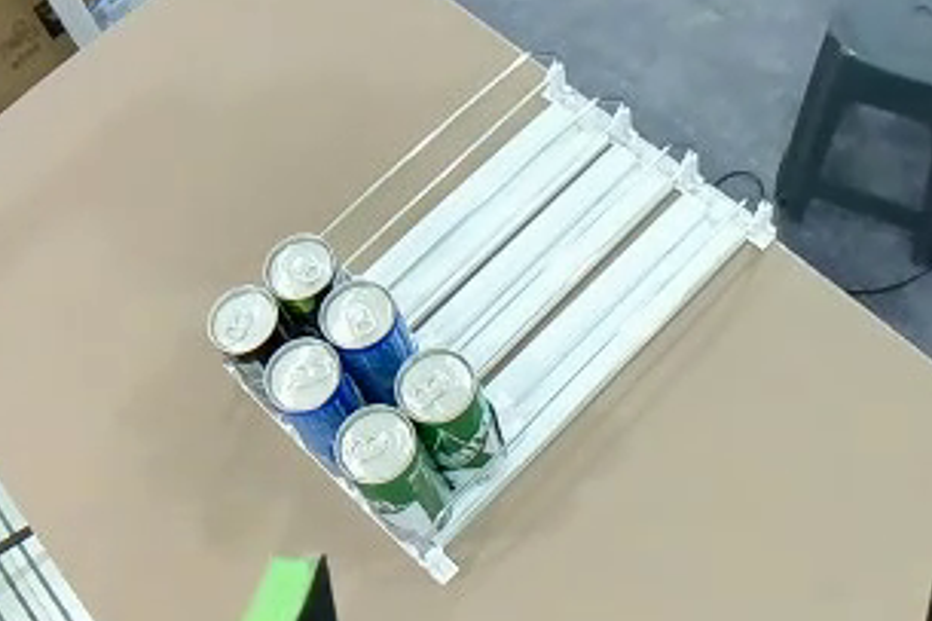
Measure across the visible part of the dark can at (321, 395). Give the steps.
Physical size: about 5.0 cm
Edges: (290, 423), (348, 373)
Apparent size = sqrt((348 - 290)^2 + (423 - 373)^2) = 77 px
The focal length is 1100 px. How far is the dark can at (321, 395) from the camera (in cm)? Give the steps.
Depth = focal length * physical size / apparent size = 1100 * 5.0 / 77 = 71.4 cm
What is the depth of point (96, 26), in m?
1.995
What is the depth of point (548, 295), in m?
0.858
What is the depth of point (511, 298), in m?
0.860
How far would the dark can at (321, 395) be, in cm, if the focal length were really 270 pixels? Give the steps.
Depth = focal length * physical size / apparent size = 270 * 5.0 / 77 = 17.5 cm
